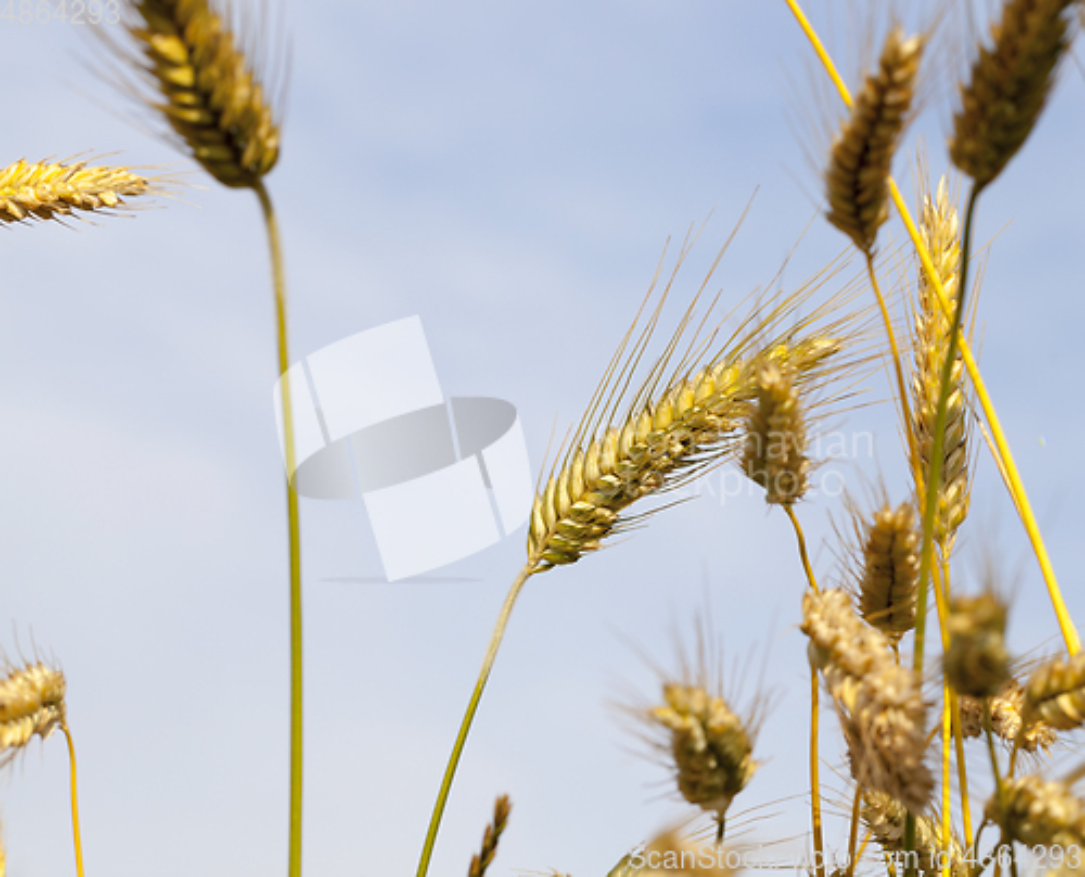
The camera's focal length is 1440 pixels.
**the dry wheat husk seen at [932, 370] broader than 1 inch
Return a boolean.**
false

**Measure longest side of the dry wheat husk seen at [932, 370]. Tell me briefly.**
close to 3.9 inches

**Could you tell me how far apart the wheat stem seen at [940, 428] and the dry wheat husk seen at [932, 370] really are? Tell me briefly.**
About 4.8 inches, straight-line.

